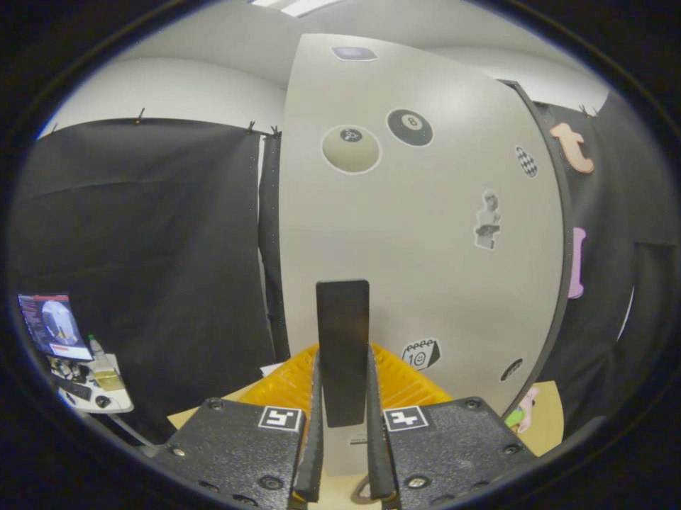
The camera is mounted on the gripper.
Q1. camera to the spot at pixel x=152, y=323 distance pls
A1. 71.8 cm

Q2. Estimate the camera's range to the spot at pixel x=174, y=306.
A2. 80.8 cm

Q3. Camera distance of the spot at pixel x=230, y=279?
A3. 101.2 cm

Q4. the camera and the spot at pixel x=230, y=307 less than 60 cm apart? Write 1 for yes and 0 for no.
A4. 0

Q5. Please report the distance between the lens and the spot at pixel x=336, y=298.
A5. 12.8 cm

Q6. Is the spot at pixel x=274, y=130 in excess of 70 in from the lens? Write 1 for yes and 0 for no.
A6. 0

